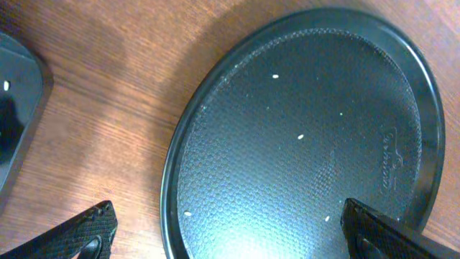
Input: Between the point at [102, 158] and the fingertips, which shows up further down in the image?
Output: the fingertips
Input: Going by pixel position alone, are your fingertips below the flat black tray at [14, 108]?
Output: yes
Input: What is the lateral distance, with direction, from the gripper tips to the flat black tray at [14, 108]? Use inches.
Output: 5.9 inches to the left
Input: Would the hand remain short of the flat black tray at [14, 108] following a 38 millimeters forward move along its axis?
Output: yes
